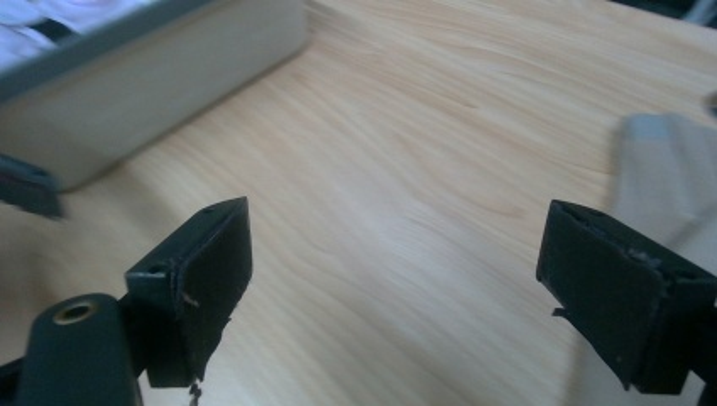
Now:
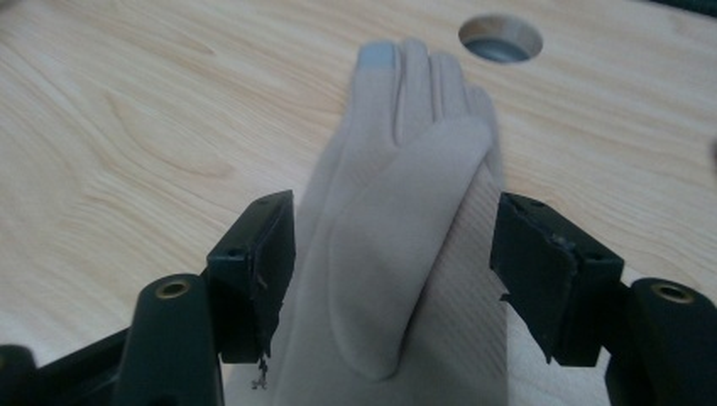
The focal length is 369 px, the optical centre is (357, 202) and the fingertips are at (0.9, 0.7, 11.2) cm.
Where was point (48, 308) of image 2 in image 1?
[407, 303]
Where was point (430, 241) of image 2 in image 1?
out of view
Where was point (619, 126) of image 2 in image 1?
out of view
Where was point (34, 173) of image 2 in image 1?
[362, 195]
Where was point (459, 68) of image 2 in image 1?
out of view
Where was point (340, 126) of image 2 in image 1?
[613, 185]
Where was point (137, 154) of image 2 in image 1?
[438, 189]
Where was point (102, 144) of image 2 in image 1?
[407, 177]
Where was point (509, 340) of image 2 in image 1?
out of view
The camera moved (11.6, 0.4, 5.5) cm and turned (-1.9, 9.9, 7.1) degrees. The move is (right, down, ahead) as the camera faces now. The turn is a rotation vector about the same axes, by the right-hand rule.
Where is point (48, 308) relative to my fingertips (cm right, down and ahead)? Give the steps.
Match in image 1: (407, 303)
Lens distortion: small
Without the rotation = (407, 303) rotated by (1.9, -9.9, -7.1) degrees = (354, 286)
Parallax in x = 354 - 48 = 306 px
Pixels from centre = 354 - 357 = -3 px
Depth = (focal length × move right - pixels from centre × move ahead) / parallax = (369 × 11.6 - (-3) × 5.5) / 306 = (4280.4 - (-16.5)) / 306 = 4296.9 / 306 = 14.0 cm
Right of the camera ≈ -11.9 cm
Down from the camera ≈ 4.1 cm
From the fingertips = (right, down, depth) - fingertips = (-11.9, 4.1, 14.0) - (0.9, 0.7, 11.2) = (-12.8, 3.4, 2.8) cm
Would closing now pinch that exact spot? no
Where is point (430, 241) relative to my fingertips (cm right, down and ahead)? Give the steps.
Match in image 1: out of view, so can't triangulate
Depth ≈ 11.4 cm
Right of the camera = (x - centre x) × depth / focal length = (430 - 357) × 11.4 / 369 = 2.3 cm
Down from the camera = (y - centre y) × depth / focal length = (241 - 202) × 11.4 / 369 = 1.2 cm
From the fingertips = (right, down, depth) - fingertips = (2.3, 1.2, 11.4) - (0.9, 0.7, 11.2) = (1.4, 0.5, 0.2) cm
Would closing now pinch that exact spot? yes
